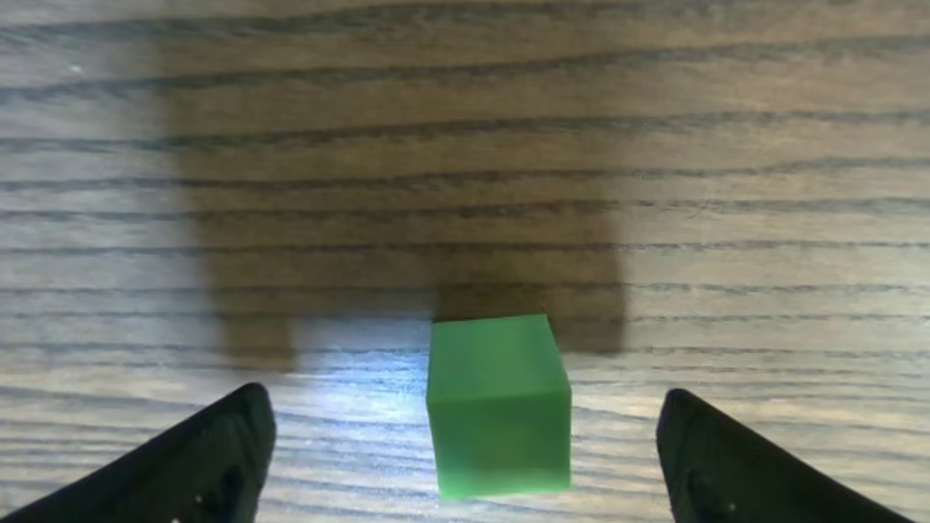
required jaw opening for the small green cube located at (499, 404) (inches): 1.1
